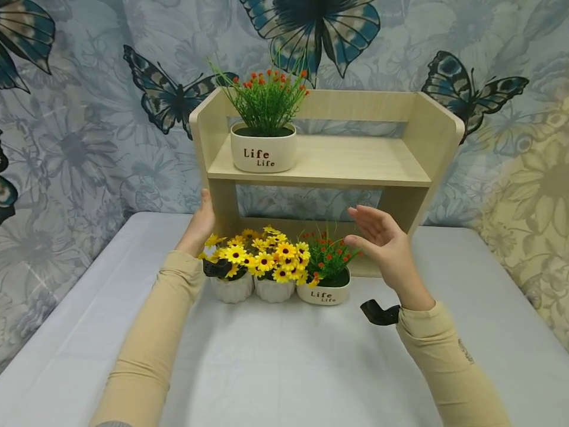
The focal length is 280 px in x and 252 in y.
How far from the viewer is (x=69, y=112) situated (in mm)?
607

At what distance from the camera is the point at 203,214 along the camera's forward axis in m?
0.48

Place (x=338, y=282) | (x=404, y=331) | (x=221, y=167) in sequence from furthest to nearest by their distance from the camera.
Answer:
(x=338, y=282) > (x=221, y=167) > (x=404, y=331)

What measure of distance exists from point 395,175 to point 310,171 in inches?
5.78

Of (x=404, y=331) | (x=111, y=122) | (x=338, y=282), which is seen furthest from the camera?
(x=111, y=122)

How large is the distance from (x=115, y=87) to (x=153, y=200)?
1.110ft

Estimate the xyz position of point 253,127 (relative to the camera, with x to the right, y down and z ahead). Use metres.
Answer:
(-0.051, -0.158, 0.458)

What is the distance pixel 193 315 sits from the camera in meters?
0.56

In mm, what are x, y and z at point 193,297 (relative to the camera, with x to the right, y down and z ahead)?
(-139, 141, 418)

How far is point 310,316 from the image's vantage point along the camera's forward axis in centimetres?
57.8

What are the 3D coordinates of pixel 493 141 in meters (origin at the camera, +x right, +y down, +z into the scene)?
(0.493, -0.188, 0.666)

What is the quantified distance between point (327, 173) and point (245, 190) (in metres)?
0.35

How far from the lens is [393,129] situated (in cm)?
62.2

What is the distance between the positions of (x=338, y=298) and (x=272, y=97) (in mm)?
448

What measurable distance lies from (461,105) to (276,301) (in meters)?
0.59

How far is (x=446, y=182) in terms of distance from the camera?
0.74 m

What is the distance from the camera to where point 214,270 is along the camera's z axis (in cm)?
46.4

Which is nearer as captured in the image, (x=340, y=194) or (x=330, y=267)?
(x=330, y=267)

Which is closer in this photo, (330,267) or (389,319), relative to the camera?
(389,319)

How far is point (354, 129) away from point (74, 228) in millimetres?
678

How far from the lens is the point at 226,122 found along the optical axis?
23.29 inches

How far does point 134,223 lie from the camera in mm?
811

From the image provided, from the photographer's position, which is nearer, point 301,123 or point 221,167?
point 221,167
